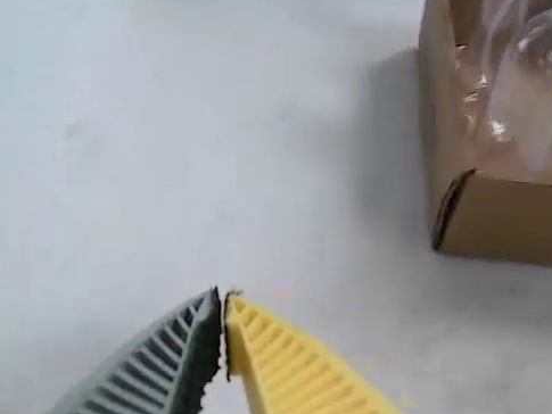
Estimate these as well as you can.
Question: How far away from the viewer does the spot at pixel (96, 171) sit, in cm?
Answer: The camera is 26.9 centimeters from the spot at pixel (96, 171).

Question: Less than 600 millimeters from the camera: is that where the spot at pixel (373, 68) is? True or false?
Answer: True.

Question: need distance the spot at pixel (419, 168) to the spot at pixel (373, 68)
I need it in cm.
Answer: Close to 8.3 centimeters.

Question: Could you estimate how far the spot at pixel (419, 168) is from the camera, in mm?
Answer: Roughly 265 millimeters from the viewpoint.

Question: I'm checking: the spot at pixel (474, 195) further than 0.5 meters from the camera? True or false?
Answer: False.

